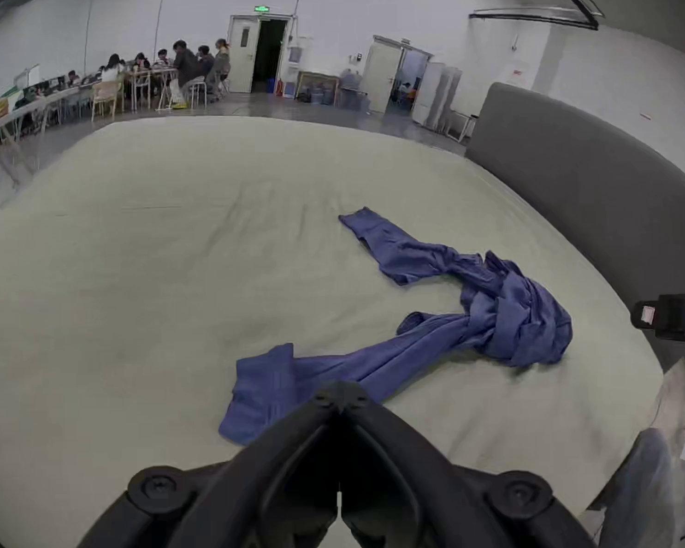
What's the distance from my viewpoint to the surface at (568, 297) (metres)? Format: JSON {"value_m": 0.468}
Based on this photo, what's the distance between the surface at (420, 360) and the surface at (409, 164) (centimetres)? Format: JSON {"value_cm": 78.3}
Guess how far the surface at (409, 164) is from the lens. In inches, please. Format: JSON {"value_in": 33.8}
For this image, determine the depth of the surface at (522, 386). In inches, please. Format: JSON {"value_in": 10.9}
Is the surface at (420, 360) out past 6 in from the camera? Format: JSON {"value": true}
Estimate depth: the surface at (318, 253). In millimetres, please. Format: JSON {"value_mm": 389}
